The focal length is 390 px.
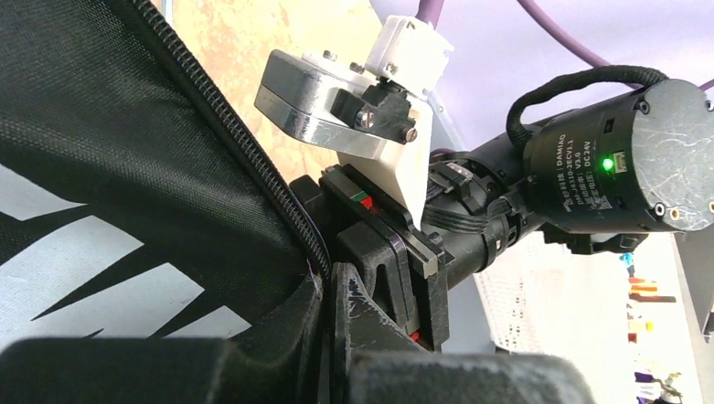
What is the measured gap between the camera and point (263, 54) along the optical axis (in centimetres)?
35.4

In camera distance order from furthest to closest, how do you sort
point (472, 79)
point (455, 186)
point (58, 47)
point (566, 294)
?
point (566, 294)
point (472, 79)
point (455, 186)
point (58, 47)

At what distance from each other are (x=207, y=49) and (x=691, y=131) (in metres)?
0.302

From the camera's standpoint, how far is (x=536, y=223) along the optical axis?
20.0cm

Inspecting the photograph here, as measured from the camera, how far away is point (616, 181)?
141 mm

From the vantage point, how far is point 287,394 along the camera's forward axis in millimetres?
51

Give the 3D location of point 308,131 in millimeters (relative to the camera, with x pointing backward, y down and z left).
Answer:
(-123, -22, 15)

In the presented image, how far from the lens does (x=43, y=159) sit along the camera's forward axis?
0.363 feet

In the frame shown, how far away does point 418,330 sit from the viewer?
0.199 metres

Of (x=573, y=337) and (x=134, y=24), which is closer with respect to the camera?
(x=134, y=24)

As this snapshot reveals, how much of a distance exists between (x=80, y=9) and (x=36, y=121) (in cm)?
3.2

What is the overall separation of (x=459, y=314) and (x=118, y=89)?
23.68 inches

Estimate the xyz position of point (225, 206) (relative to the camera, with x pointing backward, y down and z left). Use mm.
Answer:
(-134, 1, 45)

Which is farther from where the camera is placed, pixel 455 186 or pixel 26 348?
pixel 455 186

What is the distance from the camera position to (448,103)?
0.680 m

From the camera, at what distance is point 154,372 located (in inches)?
1.25

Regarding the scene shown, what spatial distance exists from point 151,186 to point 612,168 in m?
0.160

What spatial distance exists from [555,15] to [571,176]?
18.16 inches

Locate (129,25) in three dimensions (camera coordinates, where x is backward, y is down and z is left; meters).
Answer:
(-0.108, -0.049, 0.063)

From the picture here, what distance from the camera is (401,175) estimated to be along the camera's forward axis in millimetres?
148

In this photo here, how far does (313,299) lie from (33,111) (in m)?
0.090

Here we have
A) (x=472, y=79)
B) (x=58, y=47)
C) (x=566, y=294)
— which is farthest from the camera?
(x=566, y=294)

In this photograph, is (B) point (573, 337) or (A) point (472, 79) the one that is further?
(B) point (573, 337)
